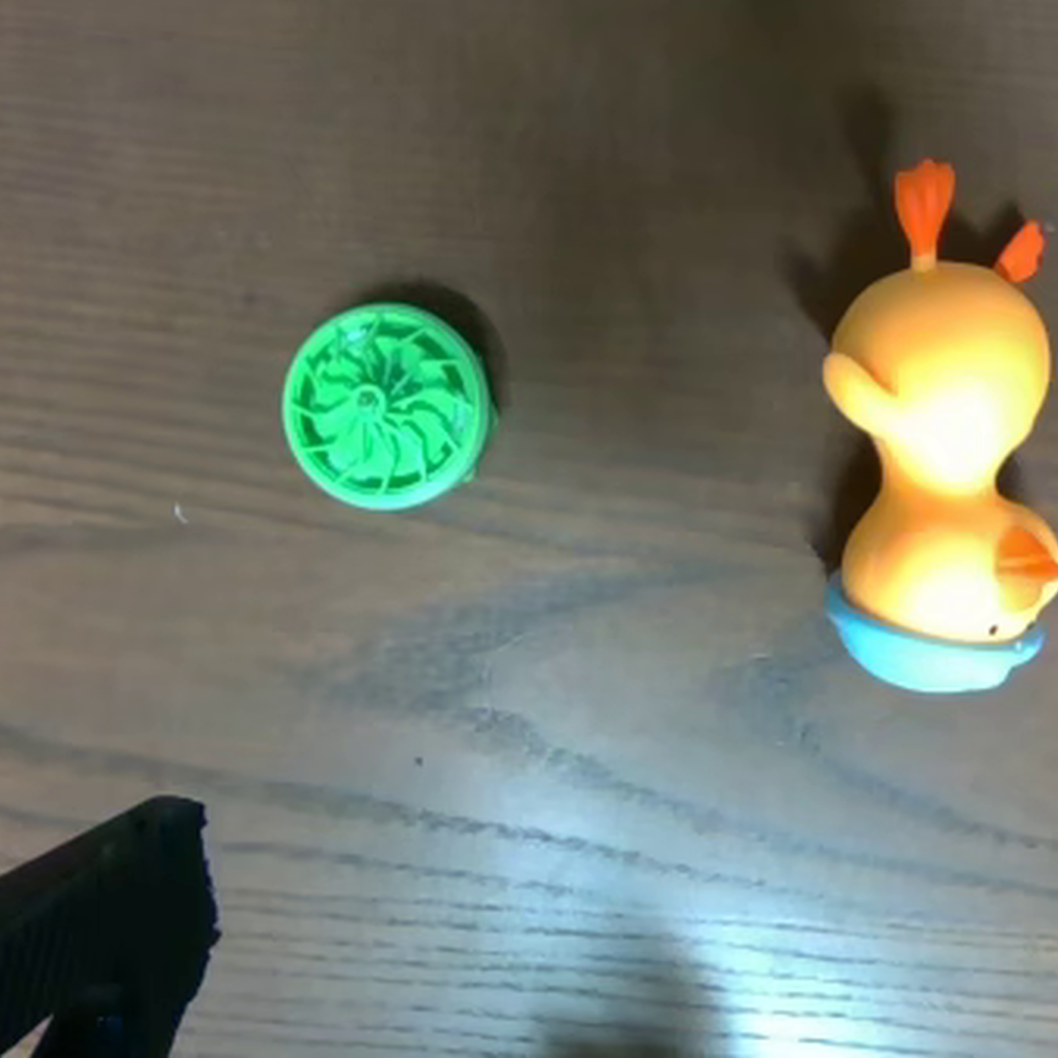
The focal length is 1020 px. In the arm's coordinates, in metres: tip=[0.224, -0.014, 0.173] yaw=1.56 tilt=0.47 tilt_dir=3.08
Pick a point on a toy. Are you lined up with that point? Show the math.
Toy: at (946, 577)
Spot straight below the gripper: (661, 629)
Offset right in the image ≈ 0.065 m
Offset up in the image ≈ 0.018 m
Image right, in the arm's axes = (cos(yaw), sin(yaw)) = (cos(1.56), sin(1.56)) = (0.011, 1.000)
Image up, in the arm's axes = (-sin(yaw), cos(yaw)) = (-1.000, 0.011)
Move = offset right × image right + offset up × image up = 0.065 × (0.011, 1.000) + 0.018 × (-1.000, 0.011) = (-0.017, 0.065) m
Target = tip + move = (0.224, -0.014) + (-0.017, 0.065) = (0.207, 0.051) m
Length of the move = √((-0.017)² + 0.065²) = 0.067 m
Lined up (within 0.02 m)? 0.067 ≥ 0.02, so no
